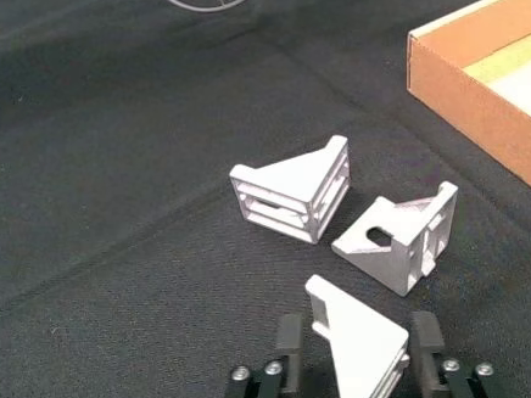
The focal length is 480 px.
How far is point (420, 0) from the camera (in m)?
0.370
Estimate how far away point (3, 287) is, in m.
0.220
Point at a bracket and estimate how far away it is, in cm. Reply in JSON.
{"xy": [418, 224], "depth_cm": 17.6}
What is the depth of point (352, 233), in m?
0.218
